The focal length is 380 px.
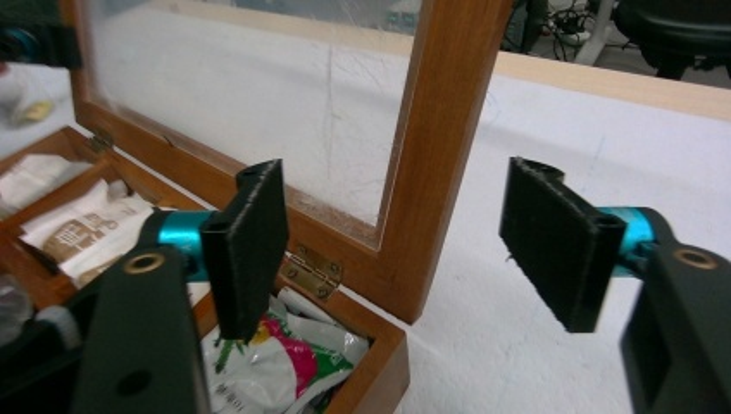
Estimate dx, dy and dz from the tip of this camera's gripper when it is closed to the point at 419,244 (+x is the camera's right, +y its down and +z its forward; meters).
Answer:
(0.009, 0.005, 0.008)

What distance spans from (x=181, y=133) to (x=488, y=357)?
17.8 centimetres

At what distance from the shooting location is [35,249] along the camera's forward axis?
17.9cm

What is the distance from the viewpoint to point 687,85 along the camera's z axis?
0.297m

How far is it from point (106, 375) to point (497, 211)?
0.665 ft

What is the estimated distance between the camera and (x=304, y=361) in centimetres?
12.2

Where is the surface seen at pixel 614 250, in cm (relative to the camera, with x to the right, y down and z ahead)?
(4.7, 0.8, 7.0)

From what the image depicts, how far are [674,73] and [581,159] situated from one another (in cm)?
84.6

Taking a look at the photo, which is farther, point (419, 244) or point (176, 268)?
point (419, 244)

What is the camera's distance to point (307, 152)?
0.143 meters

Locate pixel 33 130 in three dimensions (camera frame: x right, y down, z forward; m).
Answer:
(-0.312, -0.072, 0.350)

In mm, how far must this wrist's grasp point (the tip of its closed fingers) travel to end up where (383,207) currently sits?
14

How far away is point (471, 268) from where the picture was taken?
0.633 ft

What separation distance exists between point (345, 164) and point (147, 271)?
0.078 metres

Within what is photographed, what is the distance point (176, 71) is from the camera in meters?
0.179

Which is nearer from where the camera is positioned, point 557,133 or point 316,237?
point 316,237

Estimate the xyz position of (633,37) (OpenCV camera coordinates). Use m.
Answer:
(0.585, -0.369, 0.811)

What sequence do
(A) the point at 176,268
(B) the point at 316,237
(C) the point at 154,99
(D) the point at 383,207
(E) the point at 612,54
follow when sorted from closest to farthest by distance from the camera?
(A) the point at 176,268
(D) the point at 383,207
(B) the point at 316,237
(C) the point at 154,99
(E) the point at 612,54

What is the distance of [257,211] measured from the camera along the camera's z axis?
83mm

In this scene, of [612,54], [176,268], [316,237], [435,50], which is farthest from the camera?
[612,54]

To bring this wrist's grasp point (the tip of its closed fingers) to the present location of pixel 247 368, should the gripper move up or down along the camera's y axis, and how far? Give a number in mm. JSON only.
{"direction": "down", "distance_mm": 45}

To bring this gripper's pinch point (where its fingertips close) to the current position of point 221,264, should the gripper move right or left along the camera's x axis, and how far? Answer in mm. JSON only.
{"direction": "left", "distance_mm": 36}

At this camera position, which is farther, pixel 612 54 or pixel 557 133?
pixel 612 54

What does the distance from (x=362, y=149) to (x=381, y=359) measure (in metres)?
0.068

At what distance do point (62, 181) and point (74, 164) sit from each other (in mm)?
14

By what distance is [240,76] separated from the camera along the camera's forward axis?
0.514 ft

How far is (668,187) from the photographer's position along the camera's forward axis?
21.3cm
